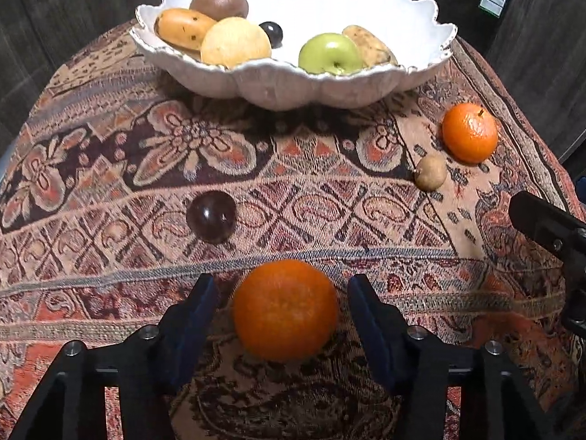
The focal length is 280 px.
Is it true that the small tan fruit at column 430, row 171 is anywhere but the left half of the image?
Yes
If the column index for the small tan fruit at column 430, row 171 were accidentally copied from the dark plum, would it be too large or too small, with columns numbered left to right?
Too small
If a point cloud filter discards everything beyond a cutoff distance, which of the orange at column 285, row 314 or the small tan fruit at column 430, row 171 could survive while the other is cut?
The orange
